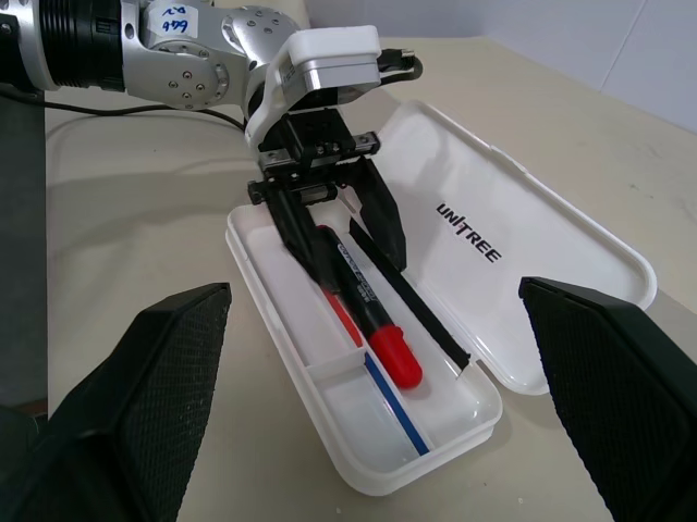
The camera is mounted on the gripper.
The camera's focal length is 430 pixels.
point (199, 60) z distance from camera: 25 centimetres
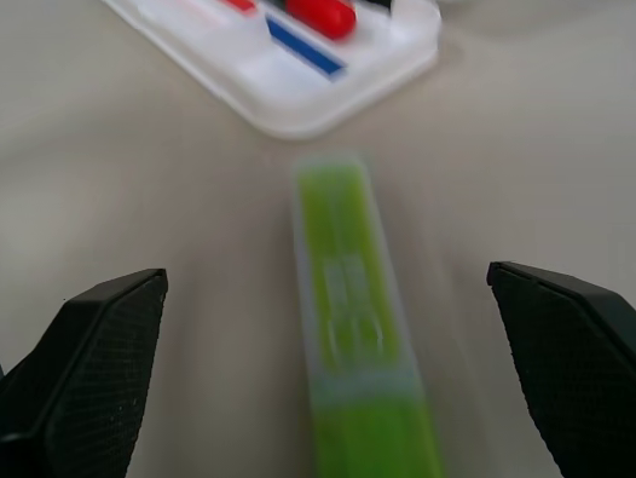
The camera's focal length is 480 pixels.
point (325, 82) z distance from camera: 18 centimetres
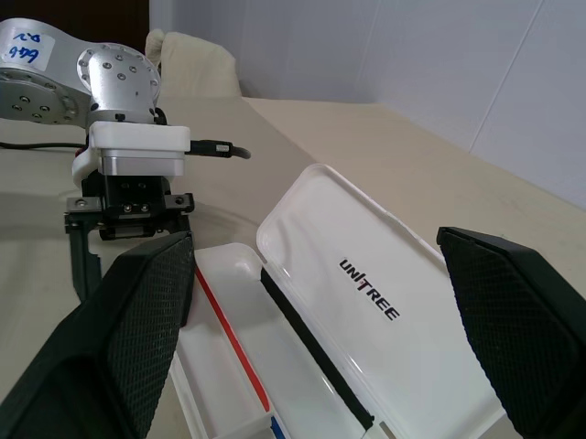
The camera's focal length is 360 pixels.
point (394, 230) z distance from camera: 25 centimetres
